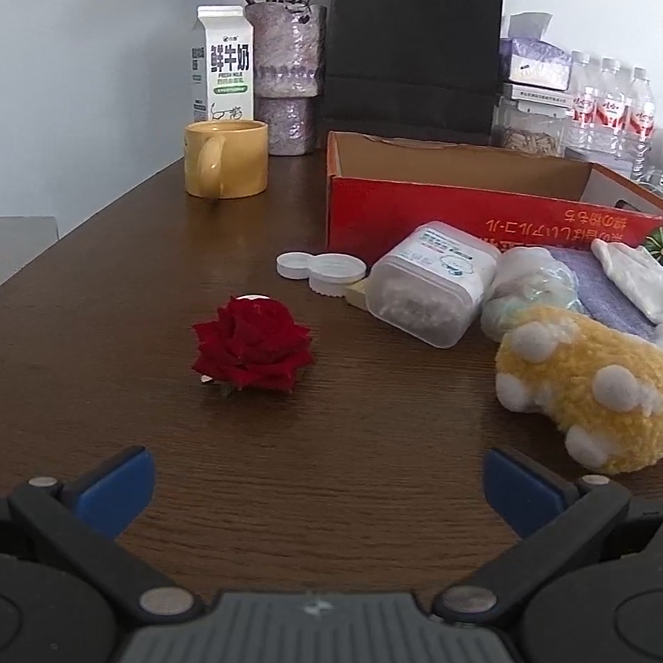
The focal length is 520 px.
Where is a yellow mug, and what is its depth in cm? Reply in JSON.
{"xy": [224, 153], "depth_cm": 51.3}
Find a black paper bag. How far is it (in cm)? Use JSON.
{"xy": [412, 31], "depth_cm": 65.3}
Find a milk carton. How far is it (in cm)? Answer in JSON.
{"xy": [220, 50], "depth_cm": 63.0}
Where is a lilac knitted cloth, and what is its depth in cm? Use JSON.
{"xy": [601, 296], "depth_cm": 30.5}
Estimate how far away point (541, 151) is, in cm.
69.7
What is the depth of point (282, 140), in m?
0.752
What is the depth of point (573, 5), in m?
0.676
